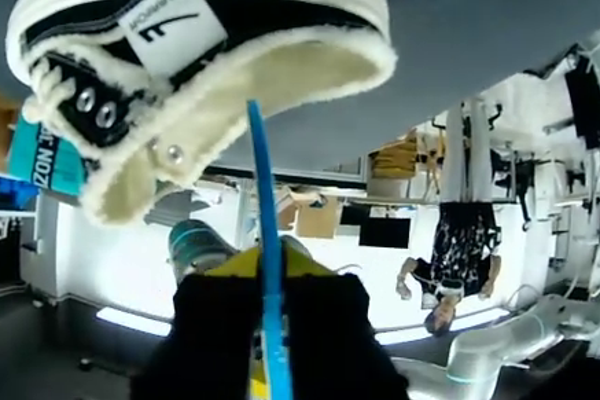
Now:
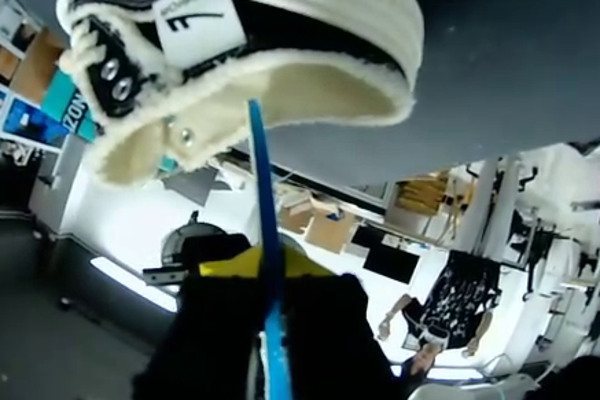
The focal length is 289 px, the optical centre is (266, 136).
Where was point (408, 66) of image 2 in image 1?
[382, 25]
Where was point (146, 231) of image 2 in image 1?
[142, 268]
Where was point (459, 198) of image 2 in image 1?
[432, 153]
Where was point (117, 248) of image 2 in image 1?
[118, 294]
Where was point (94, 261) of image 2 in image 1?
[100, 314]
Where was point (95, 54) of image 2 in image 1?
[63, 90]
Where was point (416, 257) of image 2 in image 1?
[407, 221]
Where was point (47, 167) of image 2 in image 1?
[27, 233]
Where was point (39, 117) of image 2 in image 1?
[6, 185]
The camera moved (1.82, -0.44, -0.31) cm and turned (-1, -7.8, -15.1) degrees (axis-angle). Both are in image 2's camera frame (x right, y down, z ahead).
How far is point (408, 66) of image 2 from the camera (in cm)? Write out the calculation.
Same point in image 1: (382, 25)
Lens distortion: too large to triangulate
Estimated depth ≈ 10.9 cm
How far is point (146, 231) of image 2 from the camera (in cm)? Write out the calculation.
Same point in image 1: (142, 268)
Lens distortion: too large to triangulate
Estimated depth ≈ 331.8 cm
